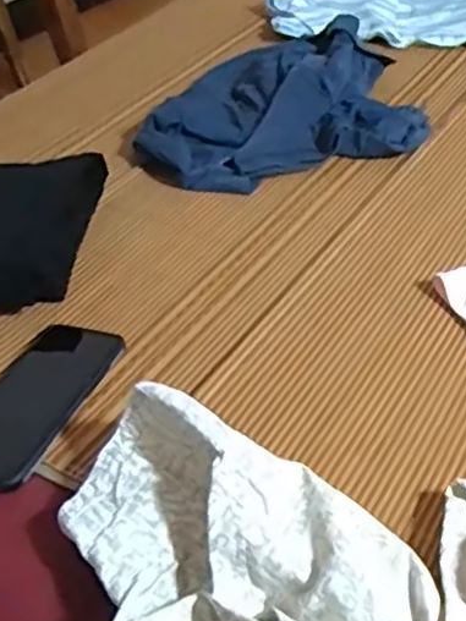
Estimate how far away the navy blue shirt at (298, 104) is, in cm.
92.1
